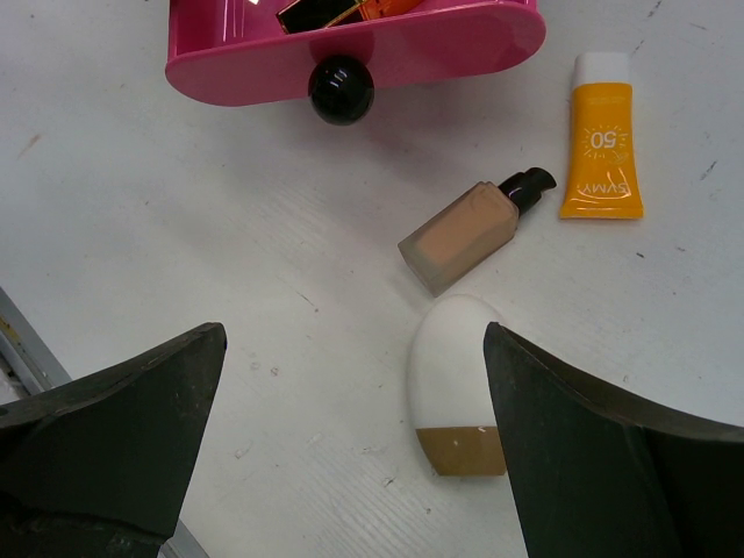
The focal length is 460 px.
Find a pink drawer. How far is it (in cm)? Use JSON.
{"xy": [442, 47], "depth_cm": 19.6}
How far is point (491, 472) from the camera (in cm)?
23.0
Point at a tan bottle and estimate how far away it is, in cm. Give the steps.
Pixel: (465, 238)
Opposite edges: (414, 273), (545, 171)
Apparent size = sqrt((545 - 414)**2 + (273 - 171)**2) = 166 px
Actual size ~ 10.1 cm
Distance from the camera = focal length * actual size / apparent size = 460 * 10.1 / 166 = 28.0 cm
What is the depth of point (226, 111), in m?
0.386
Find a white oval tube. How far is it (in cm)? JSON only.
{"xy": [459, 391], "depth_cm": 24.2}
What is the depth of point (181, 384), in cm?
11.8
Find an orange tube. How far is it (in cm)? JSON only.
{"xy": [602, 145], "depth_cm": 27.5}
